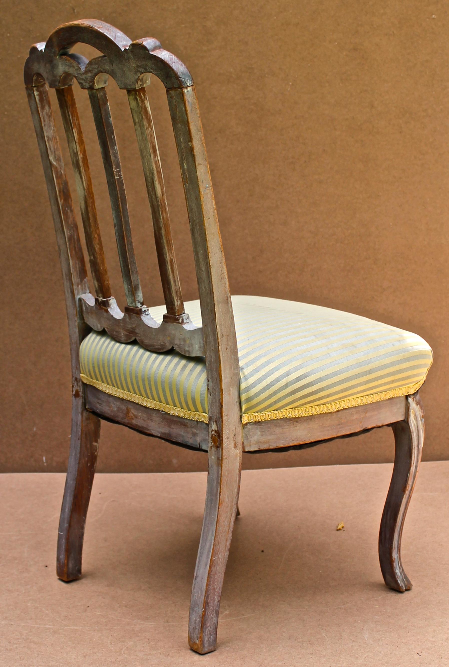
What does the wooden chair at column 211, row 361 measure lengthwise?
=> 0.96 meters
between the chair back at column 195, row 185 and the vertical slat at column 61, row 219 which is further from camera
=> the vertical slat
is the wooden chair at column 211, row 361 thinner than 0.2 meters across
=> no
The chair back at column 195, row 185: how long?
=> 0.59 meters
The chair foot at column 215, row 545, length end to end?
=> 0.30 meters
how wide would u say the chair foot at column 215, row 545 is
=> 0.04 meters
